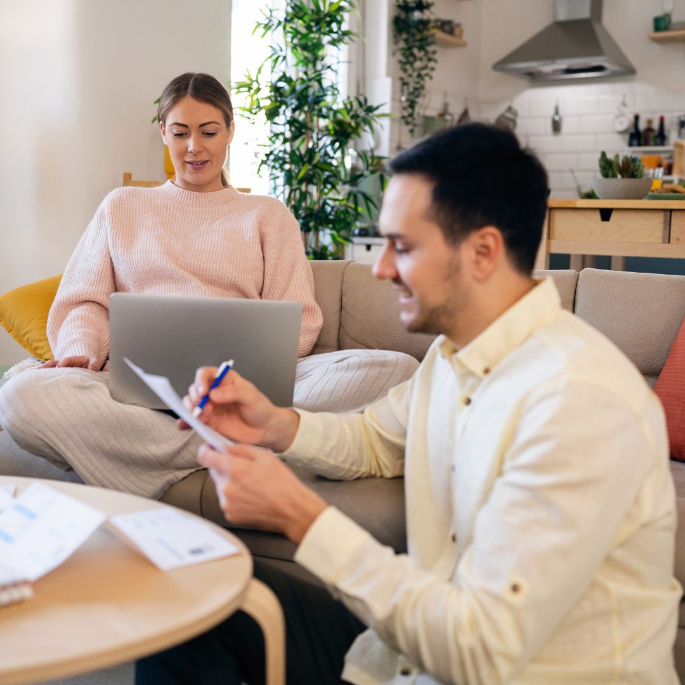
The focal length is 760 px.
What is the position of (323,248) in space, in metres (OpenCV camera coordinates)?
(-0.10, -0.49, 3.94)

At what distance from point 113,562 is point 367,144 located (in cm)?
449

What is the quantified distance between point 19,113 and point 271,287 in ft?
5.60

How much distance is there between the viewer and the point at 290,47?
4074 millimetres

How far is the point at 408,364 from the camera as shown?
5.93 ft

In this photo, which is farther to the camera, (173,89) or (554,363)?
(173,89)

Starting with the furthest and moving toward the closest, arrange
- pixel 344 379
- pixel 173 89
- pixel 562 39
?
pixel 562 39, pixel 173 89, pixel 344 379

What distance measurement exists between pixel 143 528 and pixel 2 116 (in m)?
2.62

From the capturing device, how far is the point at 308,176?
3.83m

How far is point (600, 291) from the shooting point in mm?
1919

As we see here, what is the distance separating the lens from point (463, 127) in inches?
34.9

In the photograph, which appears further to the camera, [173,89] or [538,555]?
[173,89]

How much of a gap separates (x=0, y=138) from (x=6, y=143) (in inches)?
1.2

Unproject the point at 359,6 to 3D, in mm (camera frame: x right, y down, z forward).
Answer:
(113, -2177, 4941)

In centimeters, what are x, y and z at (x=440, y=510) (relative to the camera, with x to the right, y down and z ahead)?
(13, 22, 98)

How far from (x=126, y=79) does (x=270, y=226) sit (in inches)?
75.0

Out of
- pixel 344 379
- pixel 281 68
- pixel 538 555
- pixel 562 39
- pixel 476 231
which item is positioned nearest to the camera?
pixel 538 555

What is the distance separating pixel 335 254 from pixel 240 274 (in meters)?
2.36

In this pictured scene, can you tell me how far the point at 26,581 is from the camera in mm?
807

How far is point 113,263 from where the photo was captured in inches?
80.5

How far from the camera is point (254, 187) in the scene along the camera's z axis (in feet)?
14.8

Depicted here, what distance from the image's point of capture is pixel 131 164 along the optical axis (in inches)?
143

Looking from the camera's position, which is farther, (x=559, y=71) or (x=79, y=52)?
(x=559, y=71)
